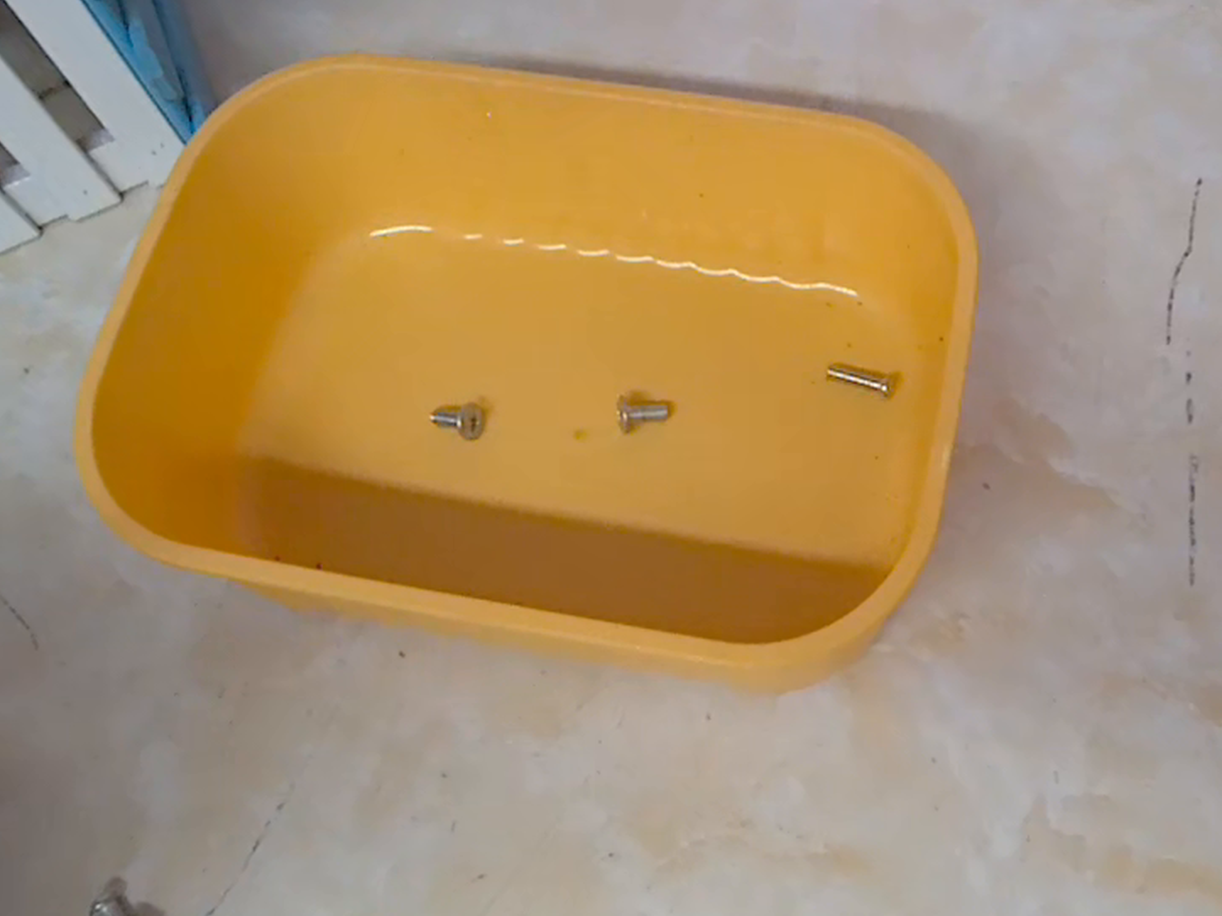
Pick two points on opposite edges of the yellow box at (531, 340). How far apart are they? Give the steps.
Actual size ~ 16.8 cm
Edges: (480, 634), (577, 81)
Apparent size = sqrt((577 - 480)**2 + (634 - 81)**2) = 561 px
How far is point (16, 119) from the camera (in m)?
0.380
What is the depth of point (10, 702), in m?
0.367
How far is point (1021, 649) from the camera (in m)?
0.357
